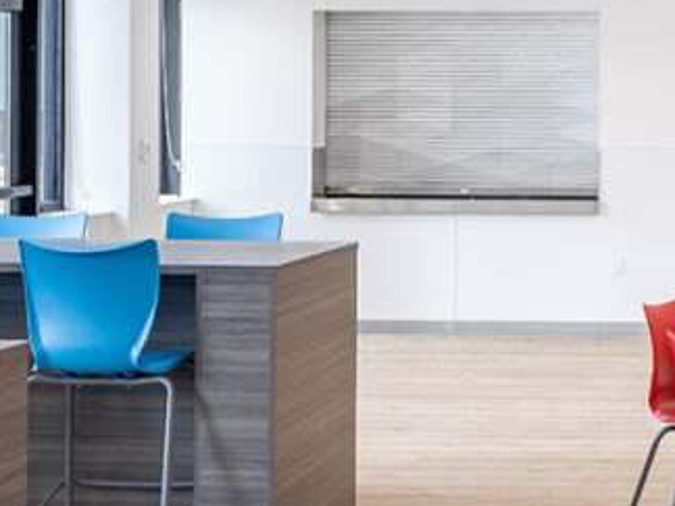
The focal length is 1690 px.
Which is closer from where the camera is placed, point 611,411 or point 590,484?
point 590,484

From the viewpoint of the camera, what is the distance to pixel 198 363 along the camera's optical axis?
5.22 metres

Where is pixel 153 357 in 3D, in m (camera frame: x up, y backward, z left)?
(-0.30, -5.19, 0.52)

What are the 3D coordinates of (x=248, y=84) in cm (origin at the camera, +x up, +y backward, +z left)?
(112, -1153, 56)

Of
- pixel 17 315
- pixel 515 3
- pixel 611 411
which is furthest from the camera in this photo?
pixel 515 3

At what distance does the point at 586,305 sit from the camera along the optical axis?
35.7 feet

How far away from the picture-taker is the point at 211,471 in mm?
5223

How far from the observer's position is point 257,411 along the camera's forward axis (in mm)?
5166

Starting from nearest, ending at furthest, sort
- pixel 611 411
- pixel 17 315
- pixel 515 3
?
1. pixel 17 315
2. pixel 611 411
3. pixel 515 3

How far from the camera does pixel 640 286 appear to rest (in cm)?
1081

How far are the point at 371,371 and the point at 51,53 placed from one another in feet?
10.3

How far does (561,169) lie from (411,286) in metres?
1.23

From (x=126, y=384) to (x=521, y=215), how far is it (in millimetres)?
5790

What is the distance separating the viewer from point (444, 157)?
11.3m

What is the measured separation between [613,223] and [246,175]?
8.13ft

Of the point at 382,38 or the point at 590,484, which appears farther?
the point at 382,38

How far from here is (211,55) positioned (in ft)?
38.0

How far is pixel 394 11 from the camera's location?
1121 centimetres

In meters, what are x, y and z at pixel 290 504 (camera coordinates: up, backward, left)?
(-0.77, -5.32, 0.13)

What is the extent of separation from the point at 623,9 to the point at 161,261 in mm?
6025

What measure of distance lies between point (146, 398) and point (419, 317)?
5662mm

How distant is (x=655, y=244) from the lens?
10.7m
